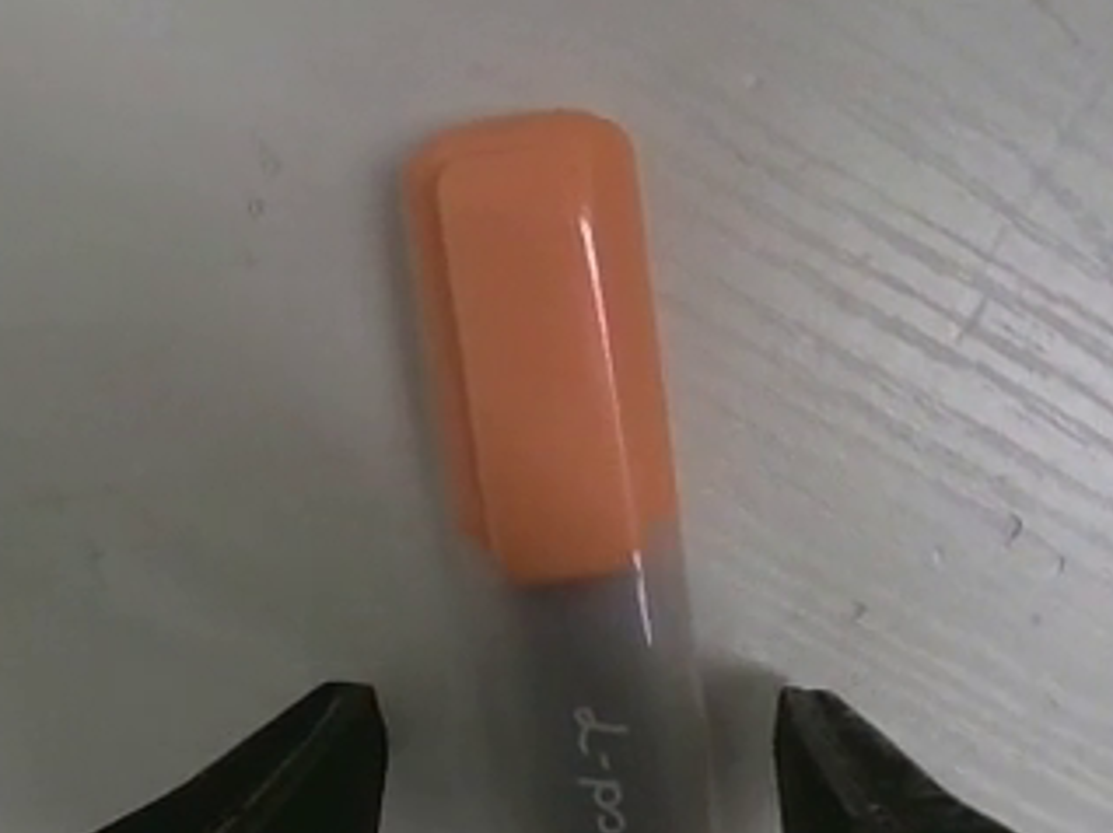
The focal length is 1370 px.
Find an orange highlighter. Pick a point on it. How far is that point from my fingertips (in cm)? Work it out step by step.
Where the fingertips would meet: at (575, 718), depth ≈ 14.9 cm
Orange highlighter: at (523, 201), depth ≈ 13.3 cm
Forward = object depth − fingertip depth = 13.3 − 14.9 = -1.6 cm
Right of the fingertips ≈ -0.4 cm
Down from the fingertips ≈ -5.2 cm
Distance = √(forward² + right² + down²) = √((-1.6)² + (-0.4)² + (-5.2)²) = 5.5 cm
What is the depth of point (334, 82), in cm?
14.0
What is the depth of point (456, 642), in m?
0.149
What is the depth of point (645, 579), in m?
0.142
